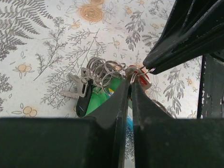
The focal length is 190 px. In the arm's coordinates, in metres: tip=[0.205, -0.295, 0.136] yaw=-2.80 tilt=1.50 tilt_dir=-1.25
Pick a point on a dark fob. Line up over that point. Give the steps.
Dark fob: at (82, 104)
Where the gripper would land: (100, 125)
Offset right in the image ≈ -0.027 m
Offset up in the image ≈ 0.021 m
Image right, in the arm's axes = (cos(yaw), sin(yaw)) = (cos(-2.80), sin(-2.80)) = (-0.942, -0.335)
Image up, in the arm's axes = (-sin(yaw), cos(yaw)) = (0.335, -0.942)
Move = offset right * image right + offset up * image up = -0.027 * (-0.942, -0.335) + 0.021 * (0.335, -0.942) = (0.032, -0.011) m
Goal = tip + move = (0.205, -0.295) + (0.032, -0.011) = (0.237, -0.306) m
Distance to move = sqrt(0.032^2 + (-0.011)^2) = 0.034 m
Lined up before the move (within 0.02 m)? 0.034 >= 0.02, so no
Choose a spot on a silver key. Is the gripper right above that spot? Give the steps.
Silver key: at (81, 87)
Where the gripper would land: (100, 125)
Offset right in the image ≈ -0.032 m
Offset up in the image ≈ 0.040 m
Image right, in the arm's axes = (cos(yaw), sin(yaw)) = (cos(-2.80), sin(-2.80)) = (-0.942, -0.335)
Image up, in the arm's axes = (-sin(yaw), cos(yaw)) = (0.335, -0.942)
Move = offset right * image right + offset up * image up = -0.032 * (-0.942, -0.335) + 0.040 * (0.335, -0.942) = (0.044, -0.027) m
Goal = tip + move = (0.205, -0.295) + (0.044, -0.027) = (0.249, -0.322) m
Distance to move = sqrt(0.044^2 + (-0.027)^2) = 0.052 m
Lined up (within 0.02 m)? 0.052 >= 0.02, so no
